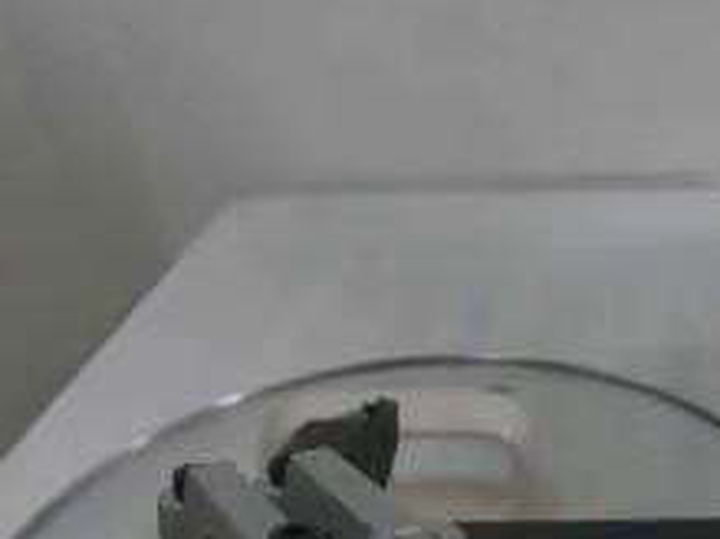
(1) Compare the depth of pixel (4, 47) and the lid handle at (455, 425). Which is farther? Answer in a sentence.
Solution: Pixel (4, 47) is more distant.
(2) Compare pixel (563, 244) with pixel (379, 537): which one is closer to the camera? Answer in a sentence.
Solution: Pixel (379, 537) is closer.
(3) How far is pixel (708, 231) from me, looking through this camera in m? Tell me briefly.
Solution: Roughly 0.598 m from the viewpoint.
(4) I'd like the distance from the camera to pixel (590, 215). Measure in m. Answer in a sentence.
Solution: It's about 0.635 m away.
(5) Under 0.9 m from the camera, pixel (350, 389)?
Solution: Yes
(6) Camera-to-pixel (129, 57) range in m? Answer in a sentence.
Solution: It's 0.720 m away.
(7) Determine the distance from the lid handle at (455, 425) to pixel (350, 389). Measure in m. Answer in a sentence.
Solution: It comes to 0.151 m.
